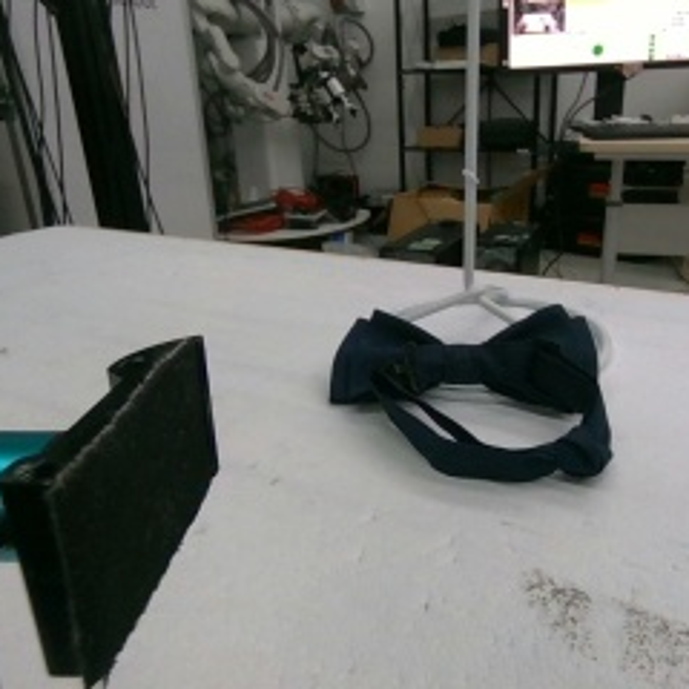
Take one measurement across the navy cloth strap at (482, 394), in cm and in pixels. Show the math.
True size ≈ 11.5 cm
Edges: (331, 400), (598, 391)
Apparent size = √((598 - 331)² + (400 - 391)²) = 267 px
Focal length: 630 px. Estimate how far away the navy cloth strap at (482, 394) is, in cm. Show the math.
Depth = focal length × true size / apparent size = 630 × 11.5 / 267 = 27.1 cm
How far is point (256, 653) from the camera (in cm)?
16.1
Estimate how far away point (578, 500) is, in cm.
21.4
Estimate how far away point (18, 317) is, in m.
0.41
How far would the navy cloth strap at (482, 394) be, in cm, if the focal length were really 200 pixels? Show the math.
Depth = focal length × true size / apparent size = 200 × 11.5 / 267 = 8.6 cm
